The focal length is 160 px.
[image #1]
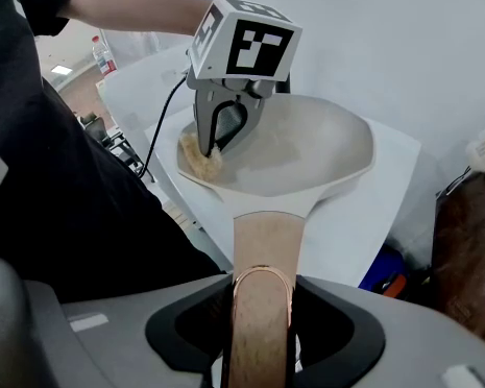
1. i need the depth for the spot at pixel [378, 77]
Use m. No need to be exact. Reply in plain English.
Its depth is about 0.22 m.
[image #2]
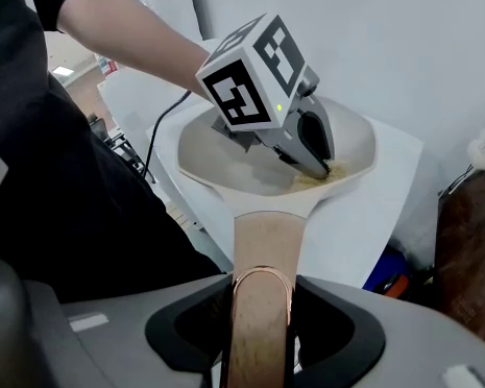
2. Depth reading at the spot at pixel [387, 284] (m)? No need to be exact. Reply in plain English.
The spot at pixel [387, 284] sits about 0.34 m away.
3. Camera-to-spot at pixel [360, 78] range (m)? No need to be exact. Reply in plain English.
It's roughly 0.26 m from the lens.
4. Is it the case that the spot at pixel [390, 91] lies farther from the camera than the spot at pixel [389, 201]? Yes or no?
Yes.
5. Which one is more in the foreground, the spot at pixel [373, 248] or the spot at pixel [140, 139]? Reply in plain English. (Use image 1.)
the spot at pixel [373, 248]
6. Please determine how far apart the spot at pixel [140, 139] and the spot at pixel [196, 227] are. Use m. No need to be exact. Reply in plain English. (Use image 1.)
Around 0.85 m.
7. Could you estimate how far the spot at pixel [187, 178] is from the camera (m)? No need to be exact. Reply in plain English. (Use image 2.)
Approximately 0.27 m.
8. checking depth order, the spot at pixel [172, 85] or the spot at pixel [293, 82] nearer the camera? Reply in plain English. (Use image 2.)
The spot at pixel [293, 82], by the look of it.
